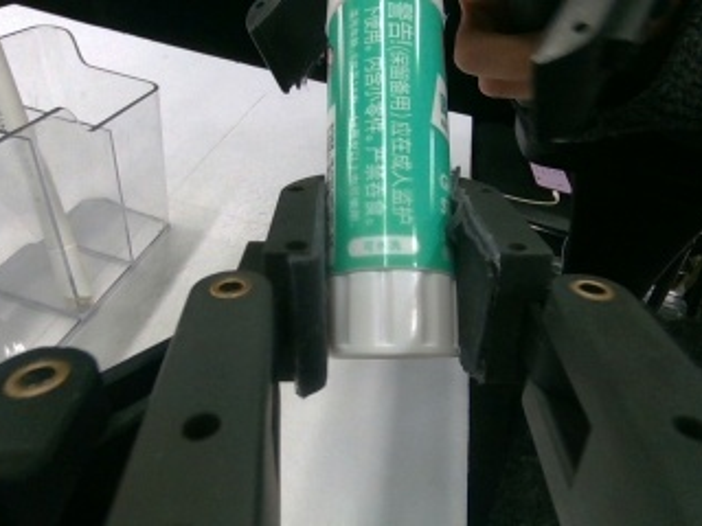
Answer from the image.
### If I'm looking through this camera, how far away is the glue stick at pixel (389,165)?
3.5 in.

### whats closer to the camera pixel (137,299) or pixel (281,99)
Pixel (137,299).

### Seen from the camera, which is farther off, pixel (222,132) or pixel (310,448)?
Pixel (222,132).

### How far off is pixel (145,108) from whoever took this picture?
8.9 in.

